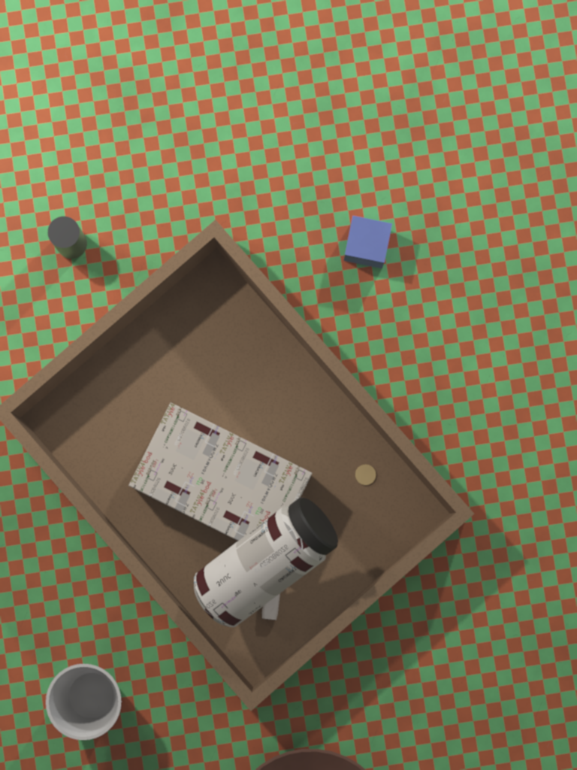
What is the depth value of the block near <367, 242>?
approximately 6.4 feet

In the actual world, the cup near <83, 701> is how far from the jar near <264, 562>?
approximately 0.9 feet

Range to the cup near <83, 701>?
approximately 6.3 feet

